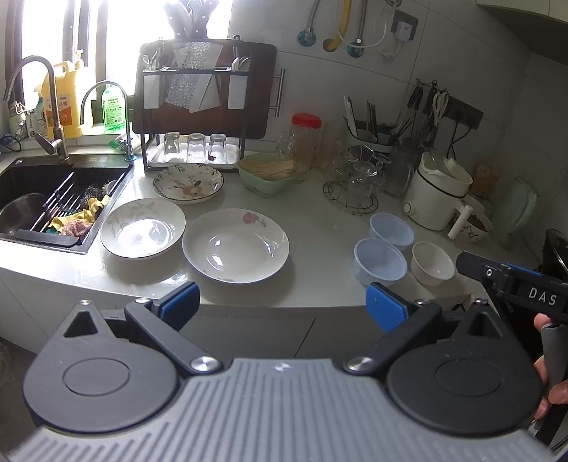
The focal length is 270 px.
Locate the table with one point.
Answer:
(320, 227)

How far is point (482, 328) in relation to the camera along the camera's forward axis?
0.245 feet

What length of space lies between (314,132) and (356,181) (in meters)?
0.217

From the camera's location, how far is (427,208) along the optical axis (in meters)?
0.675

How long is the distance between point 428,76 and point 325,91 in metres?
0.399

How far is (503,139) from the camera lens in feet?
2.942

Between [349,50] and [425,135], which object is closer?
[349,50]

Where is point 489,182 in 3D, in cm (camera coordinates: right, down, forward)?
(97.0, -18.9, 97.3)

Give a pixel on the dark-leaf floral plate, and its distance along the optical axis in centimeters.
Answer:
(188,183), 67.0 centimeters

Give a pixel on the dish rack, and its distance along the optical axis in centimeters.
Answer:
[192,107], 62.2 centimeters

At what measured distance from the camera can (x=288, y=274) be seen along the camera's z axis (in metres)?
0.499

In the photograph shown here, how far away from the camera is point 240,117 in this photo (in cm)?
71.0

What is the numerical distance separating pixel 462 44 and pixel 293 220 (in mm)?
909

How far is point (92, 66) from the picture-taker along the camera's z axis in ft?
2.234

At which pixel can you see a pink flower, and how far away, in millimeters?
(251, 218), 572 millimeters

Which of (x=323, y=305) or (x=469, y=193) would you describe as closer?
(x=323, y=305)

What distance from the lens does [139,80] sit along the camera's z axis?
523 mm

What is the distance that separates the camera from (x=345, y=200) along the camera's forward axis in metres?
0.736

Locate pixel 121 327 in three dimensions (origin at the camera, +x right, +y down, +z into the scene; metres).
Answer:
(-0.061, 0.039, 0.080)

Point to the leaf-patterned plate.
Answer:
(142, 227)

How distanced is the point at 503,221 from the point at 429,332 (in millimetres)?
949

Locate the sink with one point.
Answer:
(43, 199)

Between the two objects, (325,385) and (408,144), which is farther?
(408,144)
